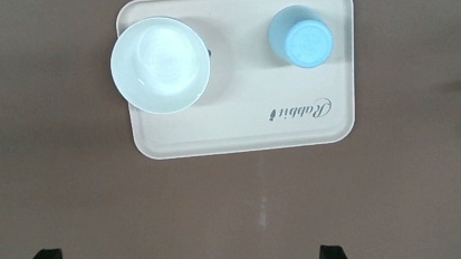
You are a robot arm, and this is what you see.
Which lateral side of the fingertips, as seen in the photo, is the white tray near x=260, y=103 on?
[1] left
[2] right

2

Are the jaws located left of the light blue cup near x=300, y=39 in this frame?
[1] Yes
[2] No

1

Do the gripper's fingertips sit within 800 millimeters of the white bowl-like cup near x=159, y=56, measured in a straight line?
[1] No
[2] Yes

2

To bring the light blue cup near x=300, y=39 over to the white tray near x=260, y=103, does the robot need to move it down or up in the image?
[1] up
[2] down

2

